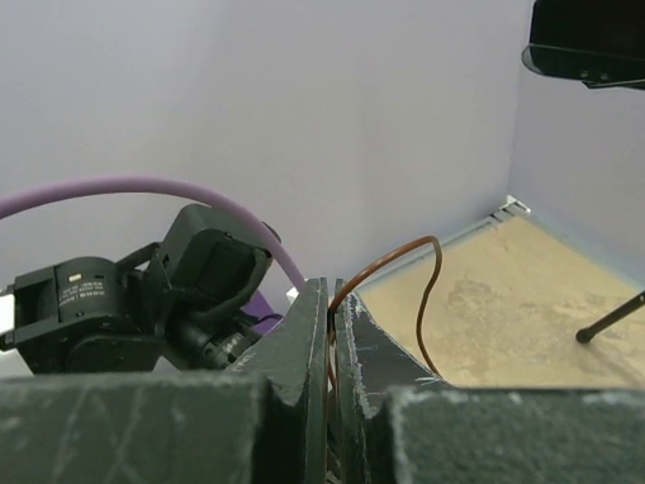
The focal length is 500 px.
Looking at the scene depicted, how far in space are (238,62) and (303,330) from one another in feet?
1.812

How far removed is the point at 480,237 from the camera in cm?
86.7

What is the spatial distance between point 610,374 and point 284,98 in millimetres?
551

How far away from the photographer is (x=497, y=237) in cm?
86.0

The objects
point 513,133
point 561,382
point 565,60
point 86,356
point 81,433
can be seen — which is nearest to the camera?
point 81,433

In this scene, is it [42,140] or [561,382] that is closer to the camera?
[42,140]

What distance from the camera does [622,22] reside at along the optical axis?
33.0cm

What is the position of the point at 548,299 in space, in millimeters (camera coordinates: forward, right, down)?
(737, 338, 86)

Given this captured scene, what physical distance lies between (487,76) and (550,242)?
0.297 metres

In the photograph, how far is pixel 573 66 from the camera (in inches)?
13.80

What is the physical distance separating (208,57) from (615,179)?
1.980 feet

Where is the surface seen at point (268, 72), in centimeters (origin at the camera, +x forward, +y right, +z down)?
(61.6, -6.7, -21.0)

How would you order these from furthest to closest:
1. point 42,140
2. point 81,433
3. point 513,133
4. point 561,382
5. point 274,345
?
point 513,133 → point 561,382 → point 42,140 → point 274,345 → point 81,433

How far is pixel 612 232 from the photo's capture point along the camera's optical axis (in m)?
0.769

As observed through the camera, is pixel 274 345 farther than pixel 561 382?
No

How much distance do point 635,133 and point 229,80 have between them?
55.3 cm

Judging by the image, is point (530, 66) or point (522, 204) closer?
point (530, 66)

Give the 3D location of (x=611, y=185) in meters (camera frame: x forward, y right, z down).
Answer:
(0.737, 0.438, -0.085)

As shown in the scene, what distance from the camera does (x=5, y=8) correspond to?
46.7 centimetres

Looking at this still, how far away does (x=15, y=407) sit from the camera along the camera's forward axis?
3.3 centimetres

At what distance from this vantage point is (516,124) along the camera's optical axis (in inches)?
34.11

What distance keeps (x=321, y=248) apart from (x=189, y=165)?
0.265 meters

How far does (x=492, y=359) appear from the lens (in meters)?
0.676
